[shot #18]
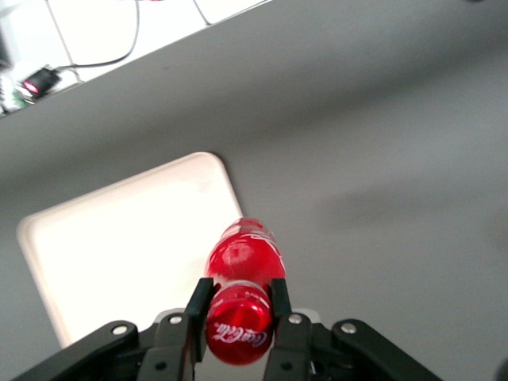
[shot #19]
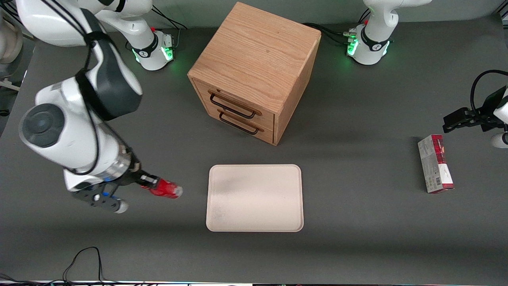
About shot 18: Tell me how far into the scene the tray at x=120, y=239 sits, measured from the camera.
0.512 meters

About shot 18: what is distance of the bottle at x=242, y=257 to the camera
0.160 meters

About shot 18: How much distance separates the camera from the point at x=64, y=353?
0.091 meters

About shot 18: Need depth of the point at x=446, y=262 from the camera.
0.470 meters

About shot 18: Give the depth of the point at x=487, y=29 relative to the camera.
0.439 meters

